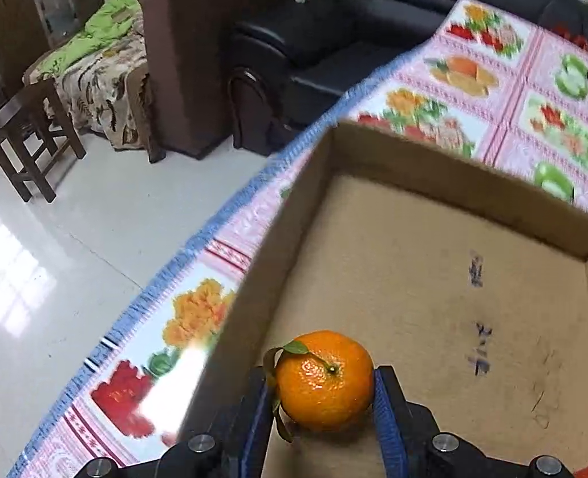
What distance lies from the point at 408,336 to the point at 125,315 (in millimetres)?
151

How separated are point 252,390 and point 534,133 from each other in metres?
0.33

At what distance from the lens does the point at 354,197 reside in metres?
0.21

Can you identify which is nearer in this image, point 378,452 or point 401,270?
point 378,452

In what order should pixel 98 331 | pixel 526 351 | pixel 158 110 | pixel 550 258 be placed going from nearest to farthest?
pixel 526 351 → pixel 550 258 → pixel 98 331 → pixel 158 110

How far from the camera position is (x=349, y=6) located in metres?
1.21

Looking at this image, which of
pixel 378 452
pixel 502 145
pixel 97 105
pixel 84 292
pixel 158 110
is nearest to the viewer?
pixel 378 452

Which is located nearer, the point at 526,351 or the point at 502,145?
the point at 526,351

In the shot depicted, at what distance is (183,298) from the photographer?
0.580ft

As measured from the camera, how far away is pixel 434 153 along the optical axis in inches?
7.41

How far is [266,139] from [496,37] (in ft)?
3.51

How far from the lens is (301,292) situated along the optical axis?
173 mm

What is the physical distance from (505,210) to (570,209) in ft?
0.15

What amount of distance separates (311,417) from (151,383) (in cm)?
9.0

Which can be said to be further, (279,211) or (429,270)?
(429,270)

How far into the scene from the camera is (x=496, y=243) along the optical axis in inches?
7.52

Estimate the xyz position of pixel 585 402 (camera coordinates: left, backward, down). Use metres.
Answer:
(-0.162, -0.129, 0.086)

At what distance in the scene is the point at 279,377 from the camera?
0.11 m

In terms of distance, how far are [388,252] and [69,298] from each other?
126.6 centimetres

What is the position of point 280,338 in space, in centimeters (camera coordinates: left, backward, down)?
(0.7, -15.8, 4.6)

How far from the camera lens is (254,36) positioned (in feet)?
3.44

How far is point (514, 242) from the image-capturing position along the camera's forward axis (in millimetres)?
192

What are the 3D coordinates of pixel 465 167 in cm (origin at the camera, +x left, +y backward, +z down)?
(-9.9, -18.6, -4.4)
